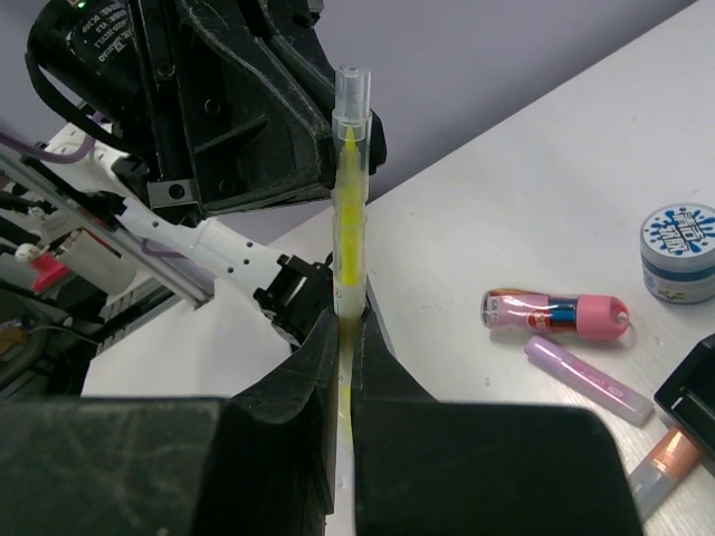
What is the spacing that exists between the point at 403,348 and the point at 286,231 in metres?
0.371

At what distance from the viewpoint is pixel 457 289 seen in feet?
1.789

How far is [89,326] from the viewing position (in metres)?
2.421

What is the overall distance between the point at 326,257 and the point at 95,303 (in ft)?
4.792

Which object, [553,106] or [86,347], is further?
[86,347]

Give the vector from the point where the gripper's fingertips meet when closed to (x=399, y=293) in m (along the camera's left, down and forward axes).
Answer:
(-0.049, 0.019, 0.440)

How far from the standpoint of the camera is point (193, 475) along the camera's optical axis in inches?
1.20

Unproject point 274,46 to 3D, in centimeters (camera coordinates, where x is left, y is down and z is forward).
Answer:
(3.1, -7.3, 14.5)

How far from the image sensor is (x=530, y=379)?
432 mm

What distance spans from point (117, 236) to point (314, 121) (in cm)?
68.7

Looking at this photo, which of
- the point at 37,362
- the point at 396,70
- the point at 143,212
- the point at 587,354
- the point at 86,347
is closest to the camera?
the point at 587,354

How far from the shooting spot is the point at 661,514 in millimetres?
323

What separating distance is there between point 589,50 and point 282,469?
0.845 meters

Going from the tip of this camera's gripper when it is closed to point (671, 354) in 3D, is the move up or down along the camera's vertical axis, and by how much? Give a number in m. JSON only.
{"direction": "down", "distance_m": 0.060}

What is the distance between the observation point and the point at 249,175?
0.522 feet

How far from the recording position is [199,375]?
686 mm

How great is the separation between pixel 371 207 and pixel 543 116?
0.301m

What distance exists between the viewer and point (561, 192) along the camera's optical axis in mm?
556

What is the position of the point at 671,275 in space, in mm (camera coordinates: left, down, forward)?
(-266, 9, 379)

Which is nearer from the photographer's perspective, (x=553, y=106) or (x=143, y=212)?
(x=143, y=212)

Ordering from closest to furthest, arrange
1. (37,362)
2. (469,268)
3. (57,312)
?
(469,268) < (37,362) < (57,312)

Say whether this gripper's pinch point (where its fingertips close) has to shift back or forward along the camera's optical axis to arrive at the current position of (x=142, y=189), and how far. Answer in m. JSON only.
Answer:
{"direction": "forward", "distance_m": 0.157}

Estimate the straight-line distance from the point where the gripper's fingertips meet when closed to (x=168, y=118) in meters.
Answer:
0.110

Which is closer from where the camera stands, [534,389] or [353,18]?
[534,389]

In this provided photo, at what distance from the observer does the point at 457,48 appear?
66.2 cm

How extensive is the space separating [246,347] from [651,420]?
52.4 cm

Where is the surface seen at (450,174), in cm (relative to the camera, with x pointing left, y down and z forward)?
(-13.1, -14.1, 68.8)
